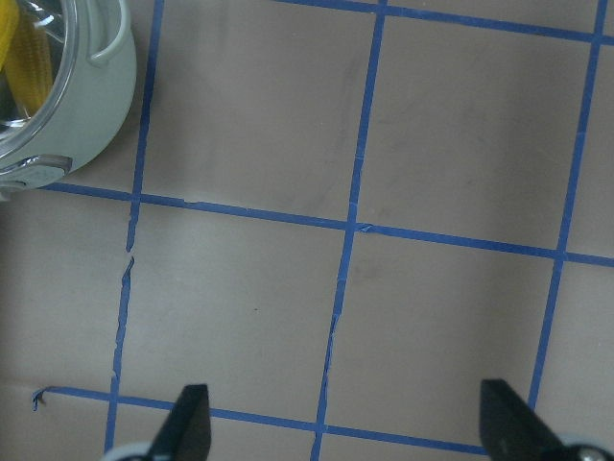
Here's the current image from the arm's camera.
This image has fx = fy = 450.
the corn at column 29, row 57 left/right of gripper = left
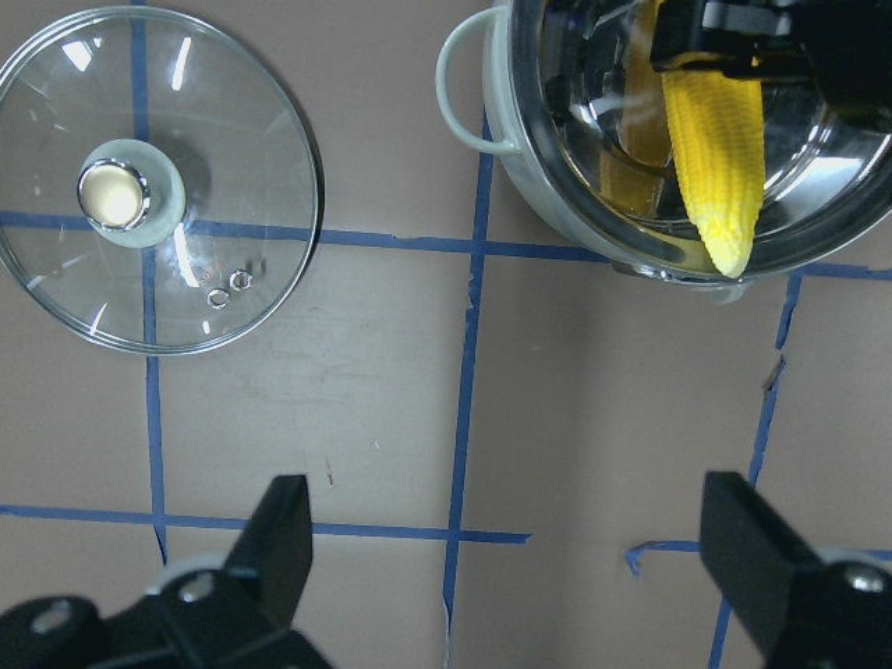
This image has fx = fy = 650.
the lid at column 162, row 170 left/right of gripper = left
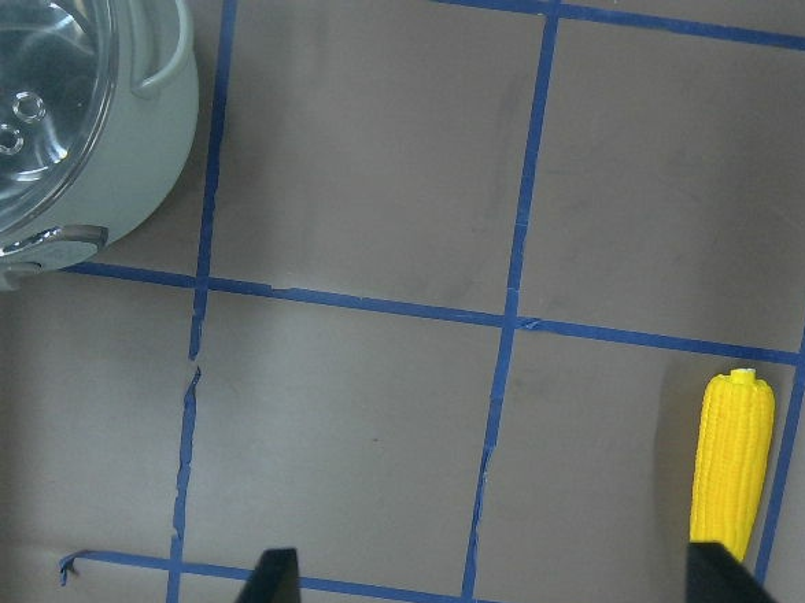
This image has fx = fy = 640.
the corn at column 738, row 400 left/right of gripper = right
